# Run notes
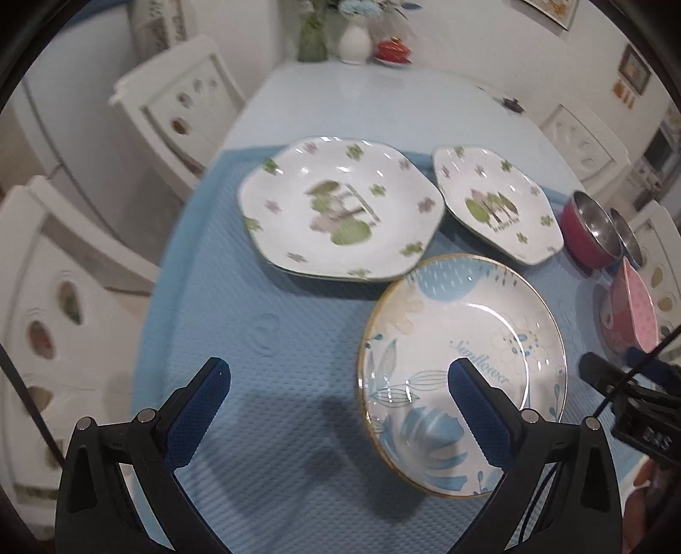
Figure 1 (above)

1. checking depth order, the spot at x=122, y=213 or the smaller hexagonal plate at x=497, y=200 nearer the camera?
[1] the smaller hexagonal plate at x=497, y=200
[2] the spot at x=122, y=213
1
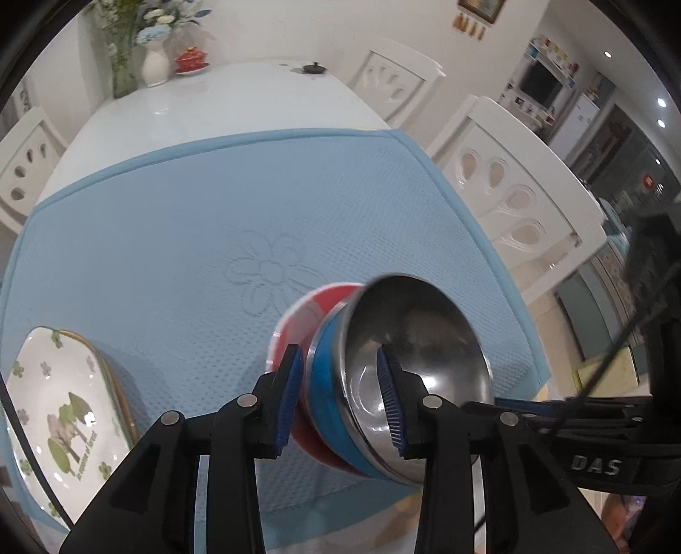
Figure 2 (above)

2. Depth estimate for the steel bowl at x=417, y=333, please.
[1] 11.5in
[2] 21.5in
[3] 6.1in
3
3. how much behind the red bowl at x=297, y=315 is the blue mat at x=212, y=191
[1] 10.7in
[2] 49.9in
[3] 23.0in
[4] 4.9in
4
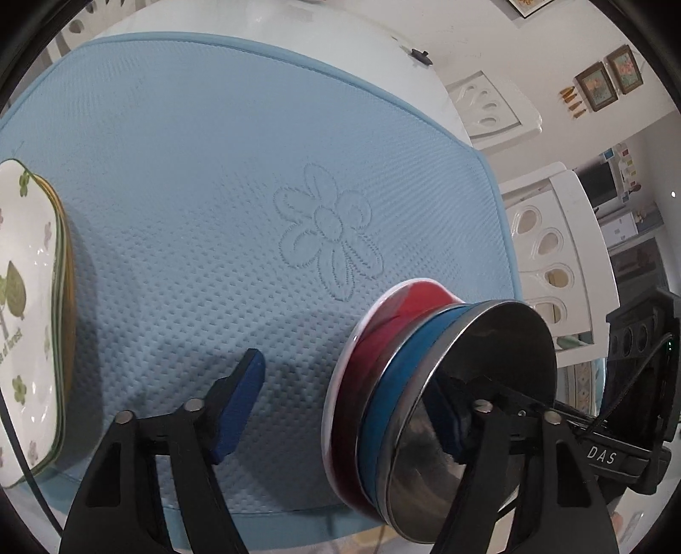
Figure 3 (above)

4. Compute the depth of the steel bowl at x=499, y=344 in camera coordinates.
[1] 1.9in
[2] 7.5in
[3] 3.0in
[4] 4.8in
4
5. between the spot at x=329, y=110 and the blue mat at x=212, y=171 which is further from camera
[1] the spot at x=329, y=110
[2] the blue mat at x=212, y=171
1
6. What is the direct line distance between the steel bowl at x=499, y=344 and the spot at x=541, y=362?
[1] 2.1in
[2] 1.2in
2
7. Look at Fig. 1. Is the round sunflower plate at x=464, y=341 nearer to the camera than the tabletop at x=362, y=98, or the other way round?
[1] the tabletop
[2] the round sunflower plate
2
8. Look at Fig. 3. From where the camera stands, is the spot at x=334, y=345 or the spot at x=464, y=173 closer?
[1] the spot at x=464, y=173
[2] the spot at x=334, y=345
2
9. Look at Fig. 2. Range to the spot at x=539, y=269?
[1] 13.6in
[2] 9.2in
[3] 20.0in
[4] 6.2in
1
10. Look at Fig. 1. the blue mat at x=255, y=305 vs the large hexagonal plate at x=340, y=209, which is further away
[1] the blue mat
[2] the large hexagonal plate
2
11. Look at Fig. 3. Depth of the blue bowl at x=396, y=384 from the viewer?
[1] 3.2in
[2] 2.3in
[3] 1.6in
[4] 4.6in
1
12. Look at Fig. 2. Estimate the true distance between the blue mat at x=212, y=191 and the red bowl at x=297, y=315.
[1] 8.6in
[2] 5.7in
1
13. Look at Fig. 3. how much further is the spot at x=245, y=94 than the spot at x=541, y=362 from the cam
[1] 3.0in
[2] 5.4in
1
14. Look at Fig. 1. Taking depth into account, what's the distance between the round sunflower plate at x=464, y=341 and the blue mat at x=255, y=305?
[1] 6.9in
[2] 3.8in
1
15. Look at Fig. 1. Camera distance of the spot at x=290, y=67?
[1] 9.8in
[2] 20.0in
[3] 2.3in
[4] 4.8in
2
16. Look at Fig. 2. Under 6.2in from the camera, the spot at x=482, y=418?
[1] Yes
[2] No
1
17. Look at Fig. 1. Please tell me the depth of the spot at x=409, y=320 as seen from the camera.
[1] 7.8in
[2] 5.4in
1
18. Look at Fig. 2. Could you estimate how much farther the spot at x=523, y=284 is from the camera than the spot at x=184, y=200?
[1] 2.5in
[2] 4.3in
2
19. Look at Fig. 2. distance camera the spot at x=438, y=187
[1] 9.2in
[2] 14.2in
2
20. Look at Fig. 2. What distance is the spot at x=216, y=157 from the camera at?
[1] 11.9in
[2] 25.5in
1
